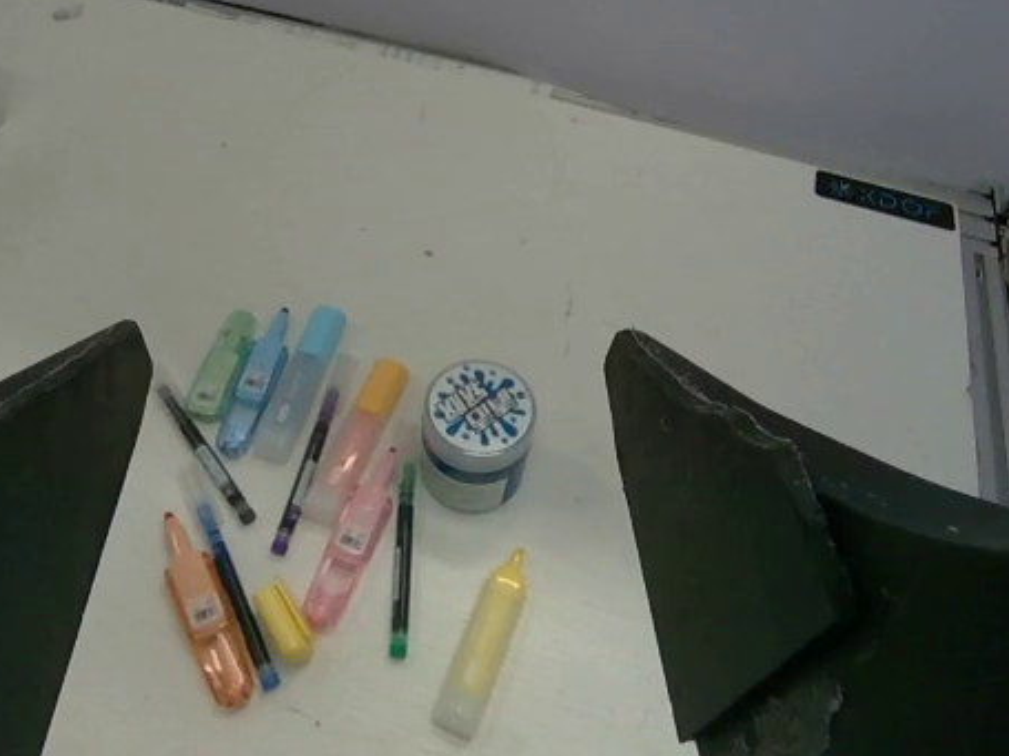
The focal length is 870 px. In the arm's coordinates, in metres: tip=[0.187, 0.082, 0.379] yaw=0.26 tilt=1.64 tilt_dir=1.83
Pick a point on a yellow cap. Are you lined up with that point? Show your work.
Yellow cap: pixel (280, 613)
Where the gripper would land if it went straight down: below the image
Error right in the image ≈ -0.058 m
Error up in the image ≈ 0.085 m
Image right, in the arm's axes = (cos(yaw), sin(yaw)) = (cos(0.26), sin(0.26)) = (0.966, 0.257)
Image up, in the arm's axes = (-sin(yaw), cos(yaw)) = (-0.257, 0.966)
Move = error right × image right + error up × image up = -0.058 × (0.966, 0.257) + 0.085 × (-0.257, 0.966) = (-0.078, 0.067) m
Target = tip + move = (0.187, 0.082) + (-0.078, 0.067) = (0.109, 0.149) m
Length of the move = √((-0.078)² + 0.067²) = 0.103 m
Lined up (within 0.02 m)? 0.103 ≥ 0.02, so no
